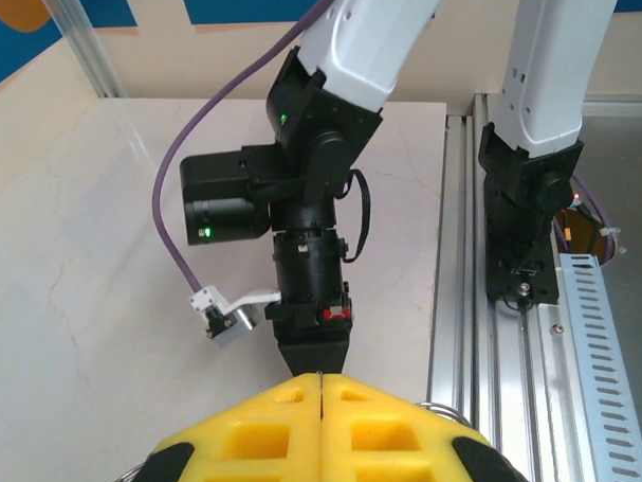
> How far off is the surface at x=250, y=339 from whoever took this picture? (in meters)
Roughly 0.448 m
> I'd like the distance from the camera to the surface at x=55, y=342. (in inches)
Roughly 18.6 in
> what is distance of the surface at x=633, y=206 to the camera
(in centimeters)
Roughly 50.7 cm
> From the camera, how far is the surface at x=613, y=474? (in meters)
Roughly 0.331 m
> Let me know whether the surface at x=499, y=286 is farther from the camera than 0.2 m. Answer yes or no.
Yes
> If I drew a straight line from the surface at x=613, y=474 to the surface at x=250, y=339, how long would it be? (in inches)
Roughly 13.4 in
